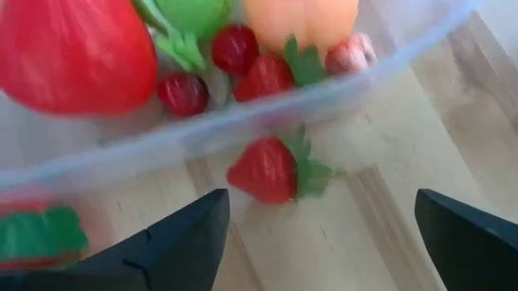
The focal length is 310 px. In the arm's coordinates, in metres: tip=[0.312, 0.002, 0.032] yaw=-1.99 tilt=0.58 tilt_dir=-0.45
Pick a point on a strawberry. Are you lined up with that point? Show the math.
Strawberry: pixel (270, 171)
Going straight down, the gripper lands at: (321, 207)
Offset right in the image ≈ -0.024 m
Offset up in the image ≈ 0.014 m
Image right, in the arm's axes = (cos(yaw), sin(yaw)) = (cos(-1.99), sin(-1.99)) = (-0.407, -0.913)
Image up, in the arm's axes = (-sin(yaw), cos(yaw)) = (0.913, -0.407)
Move = offset right × image right + offset up × image up = -0.024 × (-0.407, -0.913) + 0.014 × (0.913, -0.407) = (0.023, 0.016) m
Goal = tip + move = (0.312, 0.002) + (0.023, 0.016) = (0.335, 0.018) m
Length of the move = √(0.023² + 0.016²) = 0.028 m
Lined up (within 0.02 m)? 0.028 ≥ 0.02, so no
